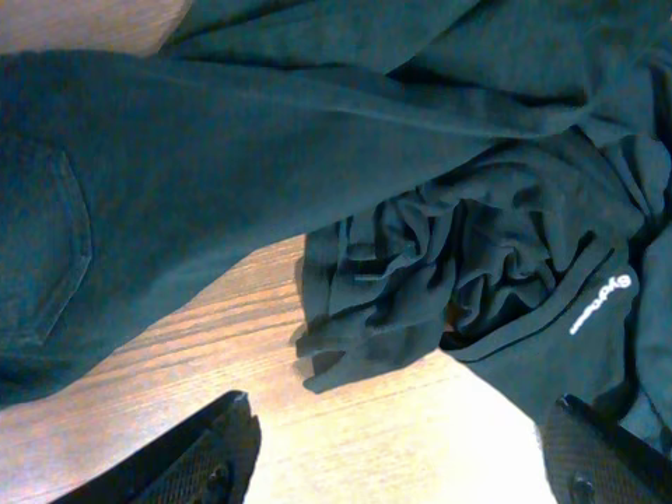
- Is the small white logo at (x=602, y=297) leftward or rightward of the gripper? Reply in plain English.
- The small white logo at (x=602, y=297)? right.
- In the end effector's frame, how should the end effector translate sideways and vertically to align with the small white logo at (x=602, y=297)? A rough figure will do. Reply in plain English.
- You'd move 13 centimeters right and 7 centimeters down.
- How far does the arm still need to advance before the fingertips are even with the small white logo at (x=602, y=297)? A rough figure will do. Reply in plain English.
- It's 17 centimeters.
